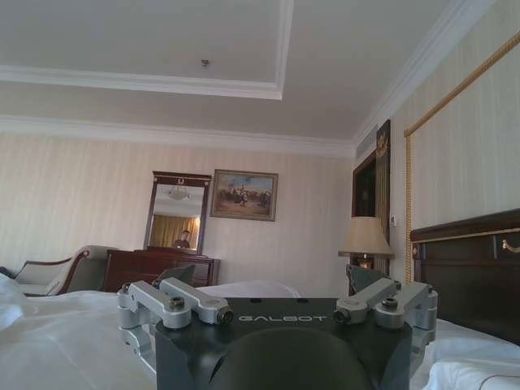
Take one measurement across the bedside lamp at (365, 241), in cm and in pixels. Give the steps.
Actual span ≈ 34.3 cm
Endpoints: (348, 235), (392, 250)
Apparent span = sqrt((392 - 348)^2 + (250 - 235)^2) = 46 px
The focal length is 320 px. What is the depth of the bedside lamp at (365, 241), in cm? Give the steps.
Distance = focal length * actual span / apparent span = 320 * 34.3 / 46 = 238.6 cm
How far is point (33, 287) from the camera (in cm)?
331.7
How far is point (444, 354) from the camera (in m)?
1.11
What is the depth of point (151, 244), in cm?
381.4
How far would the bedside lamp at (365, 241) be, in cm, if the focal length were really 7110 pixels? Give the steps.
Distance = focal length * actual span / apparent span = 7110 * 34.3 / 46 = 5301.6 cm
